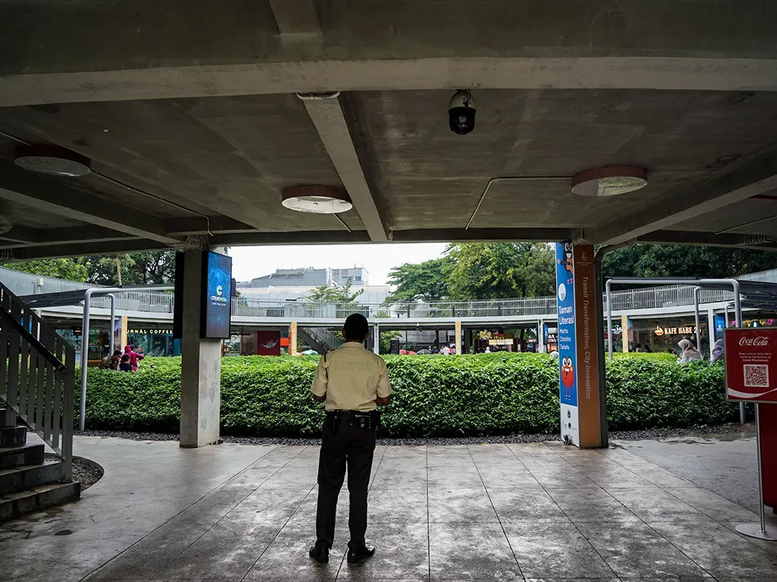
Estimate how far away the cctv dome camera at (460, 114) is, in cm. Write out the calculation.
Edge pixels: (462, 89), (462, 135)
Physical size ≈ 35.5 cm
Size in the image = 135 - 89 = 46 px
Focal length ≈ 560 px
Distance = focal length * physical size / size in the image = 560 * 35.5 / 46 = 432.2 cm
